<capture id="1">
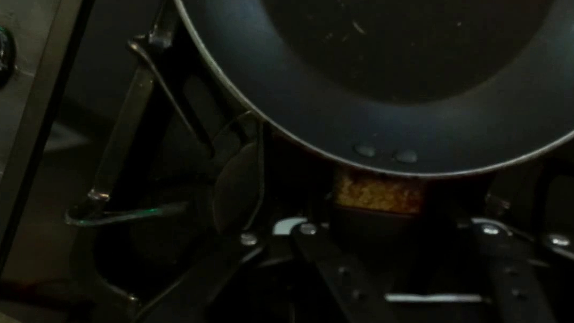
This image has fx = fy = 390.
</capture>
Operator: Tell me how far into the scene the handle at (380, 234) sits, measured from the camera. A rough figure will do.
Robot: 6 inches
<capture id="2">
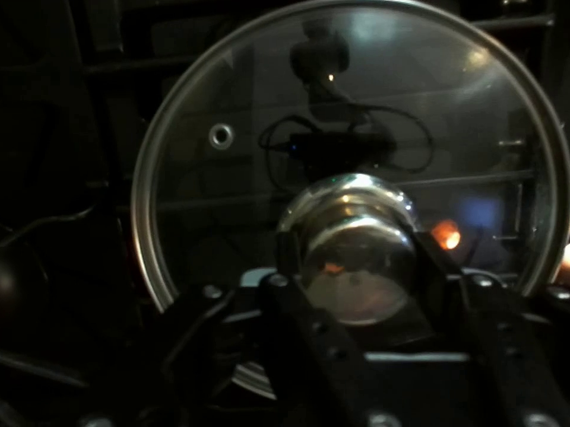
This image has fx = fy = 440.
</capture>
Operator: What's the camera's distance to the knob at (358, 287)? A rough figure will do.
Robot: 6 inches
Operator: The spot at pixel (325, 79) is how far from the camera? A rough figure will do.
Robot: 7 inches
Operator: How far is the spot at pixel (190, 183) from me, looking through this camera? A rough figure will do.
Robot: 8 inches
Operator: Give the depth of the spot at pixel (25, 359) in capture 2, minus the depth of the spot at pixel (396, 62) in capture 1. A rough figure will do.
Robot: 3 inches
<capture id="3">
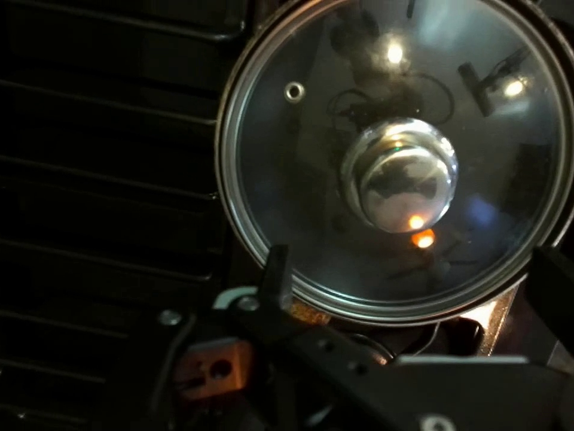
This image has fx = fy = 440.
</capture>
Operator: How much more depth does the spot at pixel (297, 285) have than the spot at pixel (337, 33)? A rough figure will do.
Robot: 2 inches
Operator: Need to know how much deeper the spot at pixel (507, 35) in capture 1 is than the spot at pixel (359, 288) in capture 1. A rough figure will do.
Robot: 3 inches
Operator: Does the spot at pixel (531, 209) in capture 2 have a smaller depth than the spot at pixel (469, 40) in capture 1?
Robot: No
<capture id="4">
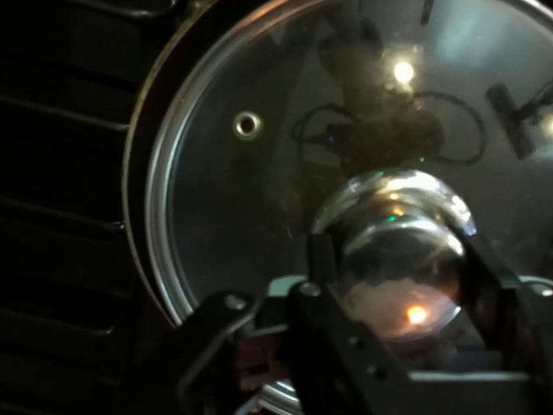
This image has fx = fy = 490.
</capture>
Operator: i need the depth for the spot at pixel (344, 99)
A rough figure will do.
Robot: 7 inches
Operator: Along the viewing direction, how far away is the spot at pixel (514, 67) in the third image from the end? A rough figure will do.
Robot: 7 inches
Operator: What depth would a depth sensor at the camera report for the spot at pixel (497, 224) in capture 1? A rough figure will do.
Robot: 5 inches
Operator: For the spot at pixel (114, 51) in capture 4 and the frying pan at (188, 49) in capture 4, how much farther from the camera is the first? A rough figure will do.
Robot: 2 inches
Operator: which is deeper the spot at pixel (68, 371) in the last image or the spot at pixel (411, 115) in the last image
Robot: The spot at pixel (68, 371) in the last image
